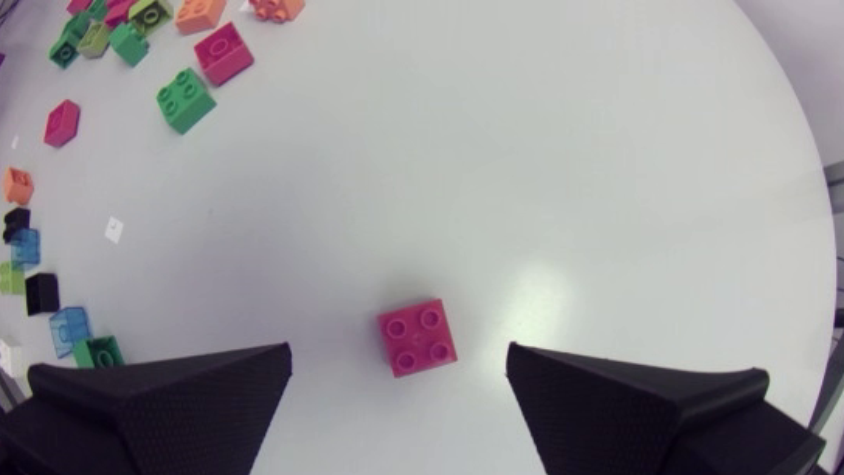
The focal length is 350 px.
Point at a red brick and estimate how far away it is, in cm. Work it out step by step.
Position in the image: (418, 337)
Opposite edges: (384, 347), (448, 328)
Size in pixels = sqrt((448 - 384)^2 + (347 - 328)^2) = 67 px
Physical size ≈ 3.1 cm
Depth = focal length * physical size / size in pixels = 350 * 3.1 / 67 = 16.2 cm
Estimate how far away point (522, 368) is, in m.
0.095
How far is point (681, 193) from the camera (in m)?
0.187
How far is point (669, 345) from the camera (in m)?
0.180
